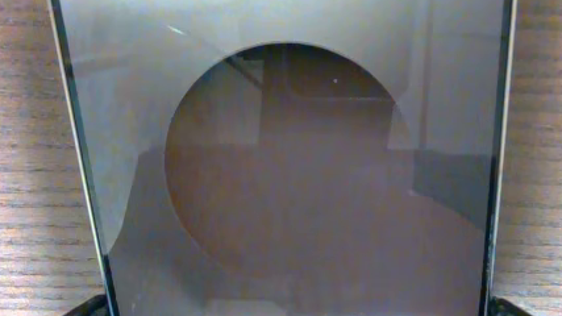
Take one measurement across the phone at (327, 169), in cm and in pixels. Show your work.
Real size ≈ 7.9 cm
Opposite edges: (82, 169), (499, 169)
Apparent size = 499 - 82 = 417 px
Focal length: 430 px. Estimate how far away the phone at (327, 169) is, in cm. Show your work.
Distance = focal length × real size / apparent size = 430 × 7.9 / 417 = 8.1 cm
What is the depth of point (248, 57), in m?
0.074
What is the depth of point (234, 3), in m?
0.071
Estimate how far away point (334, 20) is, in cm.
7.2
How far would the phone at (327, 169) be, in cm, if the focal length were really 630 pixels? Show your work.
Distance = focal length × real size / apparent size = 630 × 7.9 / 417 = 11.9 cm
